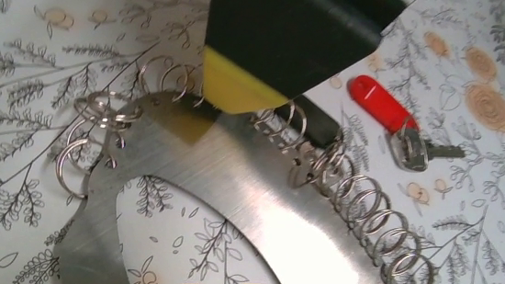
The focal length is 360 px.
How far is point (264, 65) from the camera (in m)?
0.120
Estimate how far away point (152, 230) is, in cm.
14.2
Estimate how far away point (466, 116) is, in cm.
22.9
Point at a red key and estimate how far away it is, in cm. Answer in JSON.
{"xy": [367, 91], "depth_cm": 20.5}
